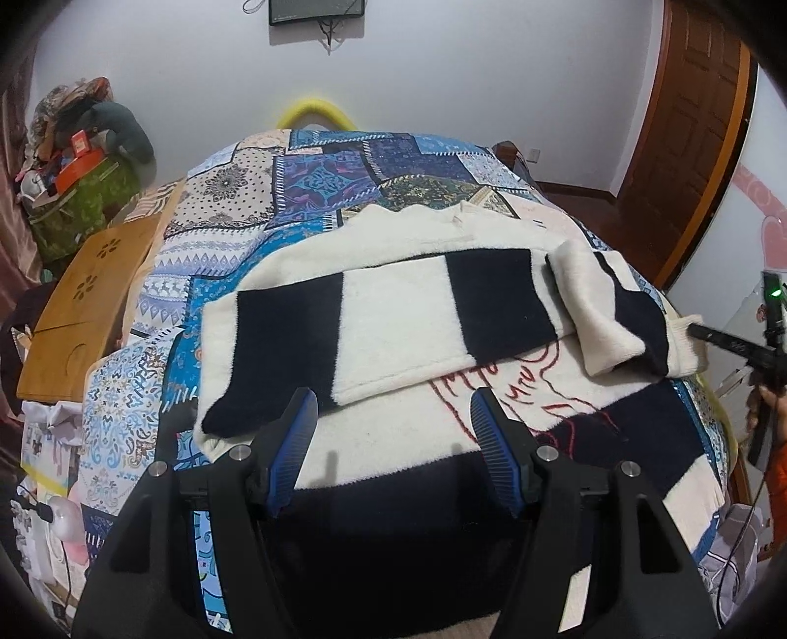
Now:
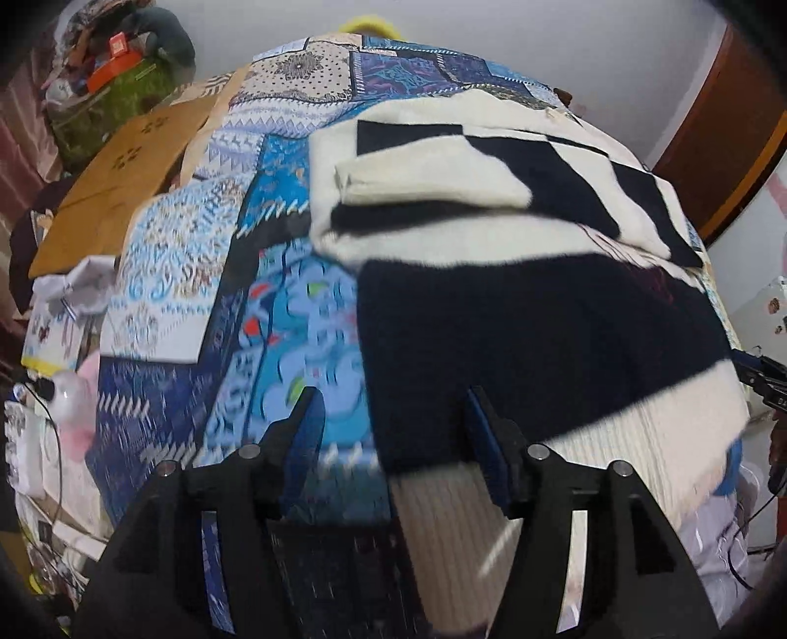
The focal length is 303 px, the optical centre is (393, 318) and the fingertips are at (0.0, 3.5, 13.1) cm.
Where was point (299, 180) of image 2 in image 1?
[197, 362]
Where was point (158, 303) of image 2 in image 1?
[113, 469]
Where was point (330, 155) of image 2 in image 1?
[216, 338]
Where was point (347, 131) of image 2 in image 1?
[229, 308]
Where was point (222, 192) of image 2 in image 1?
[147, 364]
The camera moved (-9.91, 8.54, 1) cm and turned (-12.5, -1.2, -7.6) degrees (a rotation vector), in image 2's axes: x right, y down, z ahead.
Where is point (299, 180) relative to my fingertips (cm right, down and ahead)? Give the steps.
Match in image 1: (197, 362)
Lens distortion: too large to triangulate
Depth by eye ≈ 24.0 cm
Right of the camera ≈ -8.4 cm
Down from the camera ≈ -12.3 cm
From the fingertips = (right, down, depth) - fingertips = (-8.4, -12.3, 24.0) - (0.0, 3.5, 13.1) = (-8.4, -15.8, 10.9) cm
Between the fingers? no
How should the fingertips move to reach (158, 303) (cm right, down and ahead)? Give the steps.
Match in image 1: (113, 469)
Lens distortion: too large to triangulate
Depth by eye ≈ 19.2 cm
Right of the camera ≈ -19.3 cm
Down from the camera ≈ -1.2 cm
From the fingertips = (right, down, depth) - fingertips = (-19.3, -1.2, 19.2) - (0.0, 3.5, 13.1) = (-19.3, -4.7, 6.1) cm
Between the fingers? no
